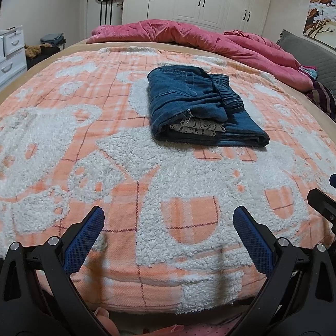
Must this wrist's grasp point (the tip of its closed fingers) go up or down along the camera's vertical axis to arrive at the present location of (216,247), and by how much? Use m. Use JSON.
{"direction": "down", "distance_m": 0.041}

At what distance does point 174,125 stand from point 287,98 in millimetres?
584

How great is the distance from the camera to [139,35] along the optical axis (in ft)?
2.352

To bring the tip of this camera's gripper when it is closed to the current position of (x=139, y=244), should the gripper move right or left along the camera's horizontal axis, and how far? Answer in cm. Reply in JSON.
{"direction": "left", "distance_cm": 2.4}

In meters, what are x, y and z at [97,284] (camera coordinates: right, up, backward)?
(-0.061, -0.101, -0.100)

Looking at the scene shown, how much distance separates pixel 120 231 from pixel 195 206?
2.92 inches

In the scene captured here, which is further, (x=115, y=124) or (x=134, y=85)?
(x=134, y=85)

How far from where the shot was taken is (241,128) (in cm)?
21.1

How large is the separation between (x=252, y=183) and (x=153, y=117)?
14.7 cm

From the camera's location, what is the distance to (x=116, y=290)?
102mm

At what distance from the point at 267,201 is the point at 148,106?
0.229m

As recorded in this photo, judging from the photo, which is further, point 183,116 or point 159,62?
point 159,62

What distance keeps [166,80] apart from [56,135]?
0.605 feet

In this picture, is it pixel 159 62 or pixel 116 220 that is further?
pixel 159 62

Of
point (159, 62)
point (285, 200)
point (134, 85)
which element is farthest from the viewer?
point (159, 62)

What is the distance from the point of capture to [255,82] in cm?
46.7

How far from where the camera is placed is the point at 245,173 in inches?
7.31

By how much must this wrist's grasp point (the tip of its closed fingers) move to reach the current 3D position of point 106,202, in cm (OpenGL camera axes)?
(-5.7, 0.0, -0.7)

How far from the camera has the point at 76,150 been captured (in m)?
0.167

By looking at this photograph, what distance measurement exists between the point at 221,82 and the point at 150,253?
273 millimetres

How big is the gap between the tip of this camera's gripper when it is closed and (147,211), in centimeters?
2.2

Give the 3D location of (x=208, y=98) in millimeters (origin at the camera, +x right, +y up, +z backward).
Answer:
(56, 96, -200)

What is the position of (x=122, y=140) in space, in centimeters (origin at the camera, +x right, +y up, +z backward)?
(-5.6, 3.4, -18.6)

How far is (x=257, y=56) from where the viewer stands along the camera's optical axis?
27.91 inches

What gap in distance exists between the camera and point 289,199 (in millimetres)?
166

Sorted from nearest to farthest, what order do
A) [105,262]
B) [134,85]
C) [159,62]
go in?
[105,262]
[134,85]
[159,62]

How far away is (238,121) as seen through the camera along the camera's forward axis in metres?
0.238
